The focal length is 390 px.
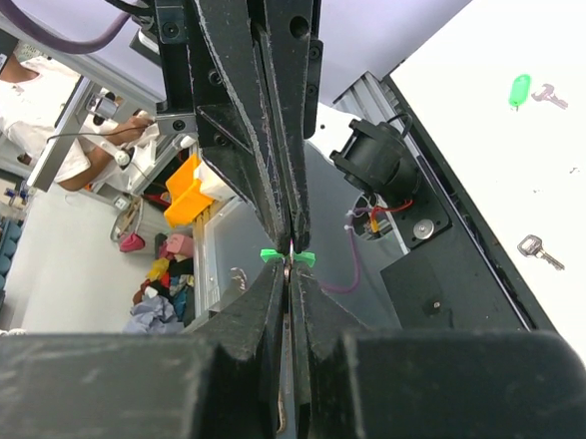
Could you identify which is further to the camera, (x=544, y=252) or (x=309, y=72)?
(x=544, y=252)

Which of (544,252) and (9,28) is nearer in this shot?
(544,252)

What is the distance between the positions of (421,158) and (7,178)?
2928mm

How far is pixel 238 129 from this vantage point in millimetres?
164

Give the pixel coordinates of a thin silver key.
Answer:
(287, 275)

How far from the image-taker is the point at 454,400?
0.030m

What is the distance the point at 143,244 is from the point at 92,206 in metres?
0.458

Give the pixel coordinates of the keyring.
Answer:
[303,258]

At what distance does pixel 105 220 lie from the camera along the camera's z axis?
2.706 metres

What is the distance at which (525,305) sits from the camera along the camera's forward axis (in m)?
0.425

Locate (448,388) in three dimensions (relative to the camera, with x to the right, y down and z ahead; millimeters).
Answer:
(12, 13, 31)

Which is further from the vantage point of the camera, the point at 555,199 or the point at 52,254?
the point at 52,254

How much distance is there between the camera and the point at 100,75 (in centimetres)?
64.0

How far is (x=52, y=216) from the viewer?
8.088ft

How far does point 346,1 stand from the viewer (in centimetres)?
66.0

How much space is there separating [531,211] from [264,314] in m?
0.464

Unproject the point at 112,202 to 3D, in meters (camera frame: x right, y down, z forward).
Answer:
(-1.289, -0.124, 2.796)

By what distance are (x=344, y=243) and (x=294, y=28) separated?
0.516 m

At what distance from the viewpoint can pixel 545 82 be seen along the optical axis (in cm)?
50.1
